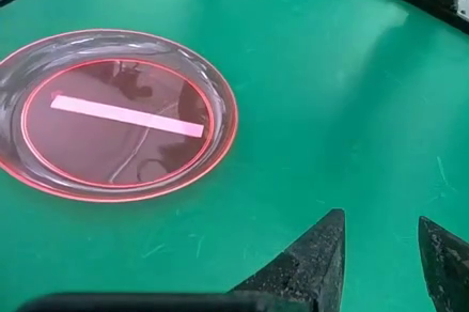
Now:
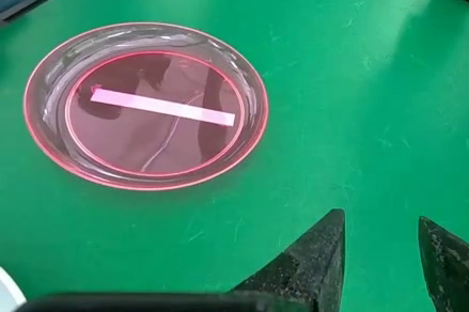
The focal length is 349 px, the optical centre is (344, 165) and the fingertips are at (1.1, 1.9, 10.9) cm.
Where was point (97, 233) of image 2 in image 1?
[49, 246]
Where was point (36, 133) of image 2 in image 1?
out of view
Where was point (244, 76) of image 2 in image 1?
[214, 86]
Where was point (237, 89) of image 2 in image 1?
[207, 99]
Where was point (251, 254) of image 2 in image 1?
[215, 269]
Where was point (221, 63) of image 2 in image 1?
[191, 73]
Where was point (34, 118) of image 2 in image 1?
out of view
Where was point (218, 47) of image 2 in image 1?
[188, 57]
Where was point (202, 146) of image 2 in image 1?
[169, 157]
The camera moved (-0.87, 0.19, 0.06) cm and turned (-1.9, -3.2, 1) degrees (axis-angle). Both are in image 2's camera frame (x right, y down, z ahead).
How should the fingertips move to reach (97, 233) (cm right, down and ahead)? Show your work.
Same point in image 1: (49, 246)
Lens distortion: small, but the parallax is too slight for a reliable depth
Depth by eye ~ 20.5 cm
Right of the camera ~ -14.7 cm
Down from the camera ~ 4.1 cm
Offset = (right, down, depth) - fingertips = (-14.7, 4.1, 20.5) - (1.1, 1.9, 10.9) = (-15.8, 2.2, 9.6) cm
Between the fingers? no
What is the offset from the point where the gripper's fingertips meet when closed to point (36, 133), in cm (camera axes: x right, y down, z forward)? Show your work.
Same point in image 1: out of view, so can't triangulate
Depth by eye ~ 21.5 cm
Right of the camera ~ -19.2 cm
Down from the camera ~ -2.0 cm
Offset = (right, down, depth) - fingertips = (-19.2, -2.0, 21.5) - (1.1, 1.9, 10.9) = (-20.3, -3.9, 10.6) cm
Between the fingers? no
